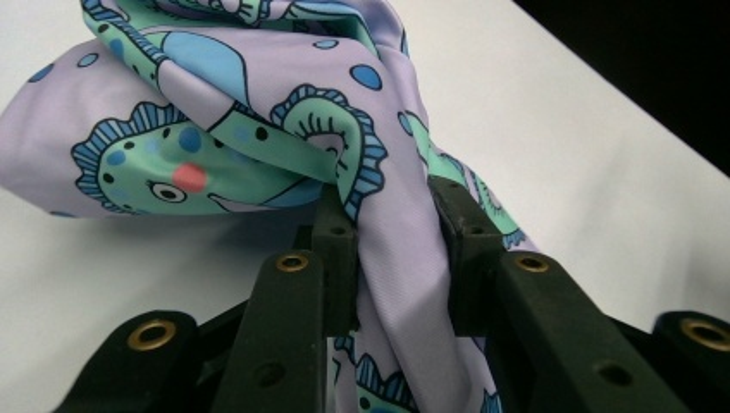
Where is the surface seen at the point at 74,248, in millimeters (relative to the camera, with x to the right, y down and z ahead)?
(-101, 14, 128)

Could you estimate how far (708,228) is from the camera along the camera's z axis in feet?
0.987

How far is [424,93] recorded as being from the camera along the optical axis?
247 millimetres

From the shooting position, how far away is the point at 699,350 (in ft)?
0.189

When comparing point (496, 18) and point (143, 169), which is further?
point (496, 18)

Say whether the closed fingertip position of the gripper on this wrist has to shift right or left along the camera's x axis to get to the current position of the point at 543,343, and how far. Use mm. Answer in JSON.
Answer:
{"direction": "right", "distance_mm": 17}

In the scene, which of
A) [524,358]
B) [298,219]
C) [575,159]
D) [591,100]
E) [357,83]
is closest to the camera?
[524,358]

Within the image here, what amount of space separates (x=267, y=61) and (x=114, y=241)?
0.094m

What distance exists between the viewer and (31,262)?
12.2 cm

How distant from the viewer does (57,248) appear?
0.415 feet

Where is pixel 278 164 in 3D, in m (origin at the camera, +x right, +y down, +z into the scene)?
(-0.023, -0.011, 0.098)

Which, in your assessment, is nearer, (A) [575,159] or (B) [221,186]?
(B) [221,186]

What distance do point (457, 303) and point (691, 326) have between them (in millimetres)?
39

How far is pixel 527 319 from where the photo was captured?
6.0 cm

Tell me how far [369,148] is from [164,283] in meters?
0.097

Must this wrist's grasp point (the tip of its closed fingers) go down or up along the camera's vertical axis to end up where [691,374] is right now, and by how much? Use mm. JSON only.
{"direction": "down", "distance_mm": 18}

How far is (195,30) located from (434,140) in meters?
0.158

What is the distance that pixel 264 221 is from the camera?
0.527 feet

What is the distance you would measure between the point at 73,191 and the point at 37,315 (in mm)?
47

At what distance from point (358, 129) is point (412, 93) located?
0.121ft

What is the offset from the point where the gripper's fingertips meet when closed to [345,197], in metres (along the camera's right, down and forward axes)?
(-0.014, -0.010, -0.027)

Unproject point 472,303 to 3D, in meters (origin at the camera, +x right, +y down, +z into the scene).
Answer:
(0.023, 0.021, 0.080)

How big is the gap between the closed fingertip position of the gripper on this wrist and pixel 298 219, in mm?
66

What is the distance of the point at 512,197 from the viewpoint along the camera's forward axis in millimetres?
230

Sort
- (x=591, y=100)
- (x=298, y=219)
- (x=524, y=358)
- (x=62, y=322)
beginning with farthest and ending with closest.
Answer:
(x=591, y=100) → (x=298, y=219) → (x=62, y=322) → (x=524, y=358)

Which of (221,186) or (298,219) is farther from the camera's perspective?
(298,219)

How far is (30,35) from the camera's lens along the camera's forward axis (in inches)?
6.33
